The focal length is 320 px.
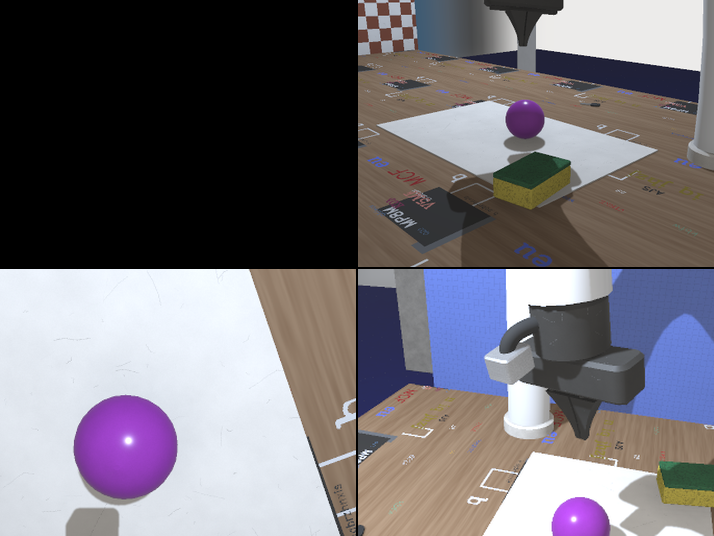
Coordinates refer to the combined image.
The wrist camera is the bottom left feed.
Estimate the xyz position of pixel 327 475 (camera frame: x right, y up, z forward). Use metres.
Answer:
(0.113, -0.056, 0.250)

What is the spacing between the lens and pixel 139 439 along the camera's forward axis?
0.584 feet

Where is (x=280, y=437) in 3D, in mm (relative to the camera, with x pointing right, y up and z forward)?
(75, -26, 241)

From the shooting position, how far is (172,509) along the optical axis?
0.26 metres

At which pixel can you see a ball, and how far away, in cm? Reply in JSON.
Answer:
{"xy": [125, 447], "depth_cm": 17.5}

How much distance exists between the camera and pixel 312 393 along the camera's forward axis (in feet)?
0.77

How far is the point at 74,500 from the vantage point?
0.833 ft

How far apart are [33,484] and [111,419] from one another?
11.9cm

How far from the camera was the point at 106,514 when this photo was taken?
0.842ft

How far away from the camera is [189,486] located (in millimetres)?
251

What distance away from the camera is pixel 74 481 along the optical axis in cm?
25.0

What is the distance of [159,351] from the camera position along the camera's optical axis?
228mm

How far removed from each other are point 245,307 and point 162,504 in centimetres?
15.8
